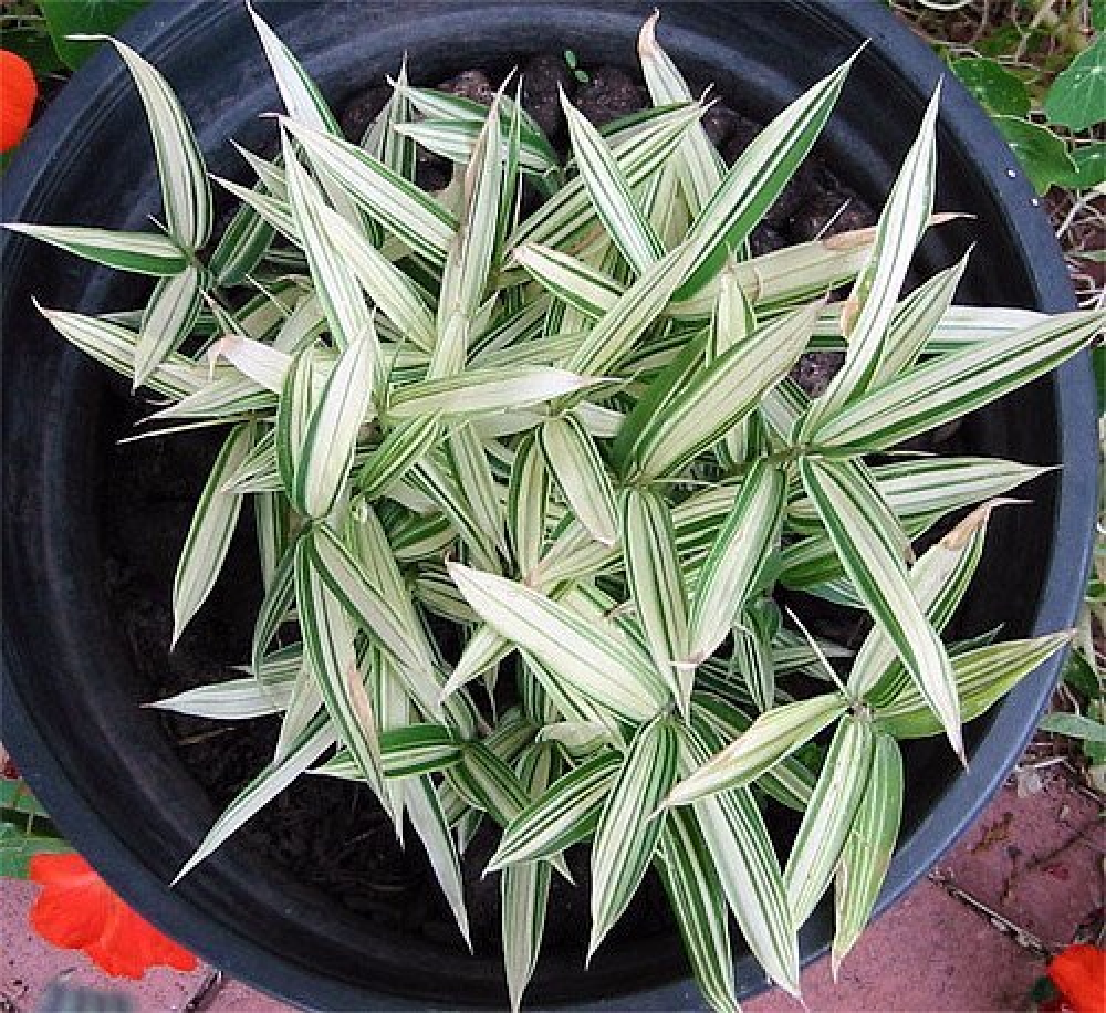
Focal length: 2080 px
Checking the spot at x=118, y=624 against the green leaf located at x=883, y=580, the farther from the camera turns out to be the spot at x=118, y=624.
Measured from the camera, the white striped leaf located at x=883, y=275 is 580 mm away.
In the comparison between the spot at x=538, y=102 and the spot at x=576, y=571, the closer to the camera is the spot at x=576, y=571.
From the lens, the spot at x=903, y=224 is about 585 mm away.
